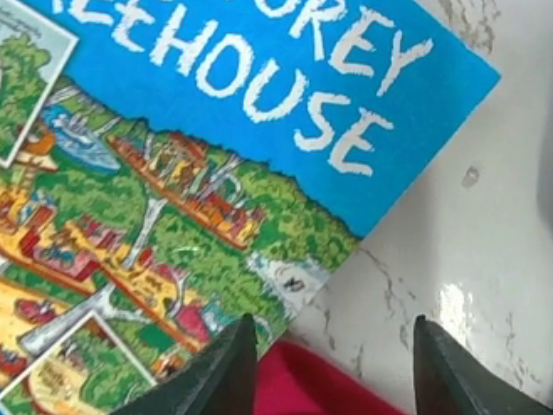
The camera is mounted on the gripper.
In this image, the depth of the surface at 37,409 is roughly 177 mm.
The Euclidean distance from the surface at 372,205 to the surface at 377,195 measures 3 mm.
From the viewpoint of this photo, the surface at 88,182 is 173 mm away.
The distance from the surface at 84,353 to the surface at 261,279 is 51 mm.
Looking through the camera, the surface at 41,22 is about 172 mm away.
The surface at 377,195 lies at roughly 162 mm from the camera.
